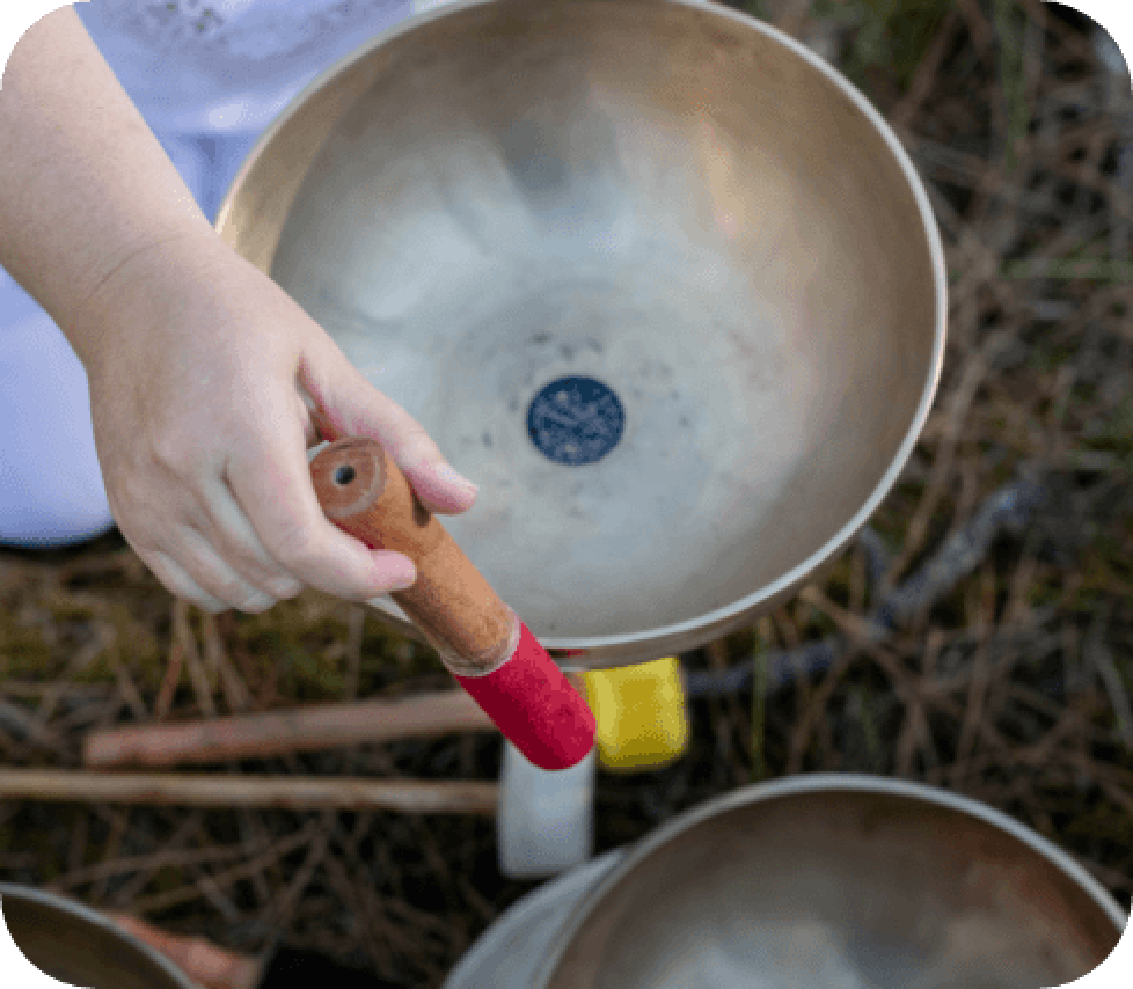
- Please report the distance between the lens and the wooden mallet handle seen at x=457, y=605. I need it in m. Number only.
= 0.441
- Please report the distance between the lens and the surface at x=983, y=151. I need it in m. Number only.
= 0.981
- Please report the distance between the lens and the surface at x=795, y=404. I need it in m. Number only.
= 0.537
- Please report the distance between the lens and the yellow felt striker tip seen at x=638, y=714. I need it in m. Number only.
= 0.754
- Please report the distance between the lens and the surface at x=976, y=489. I need it in m. Number only.
= 0.907
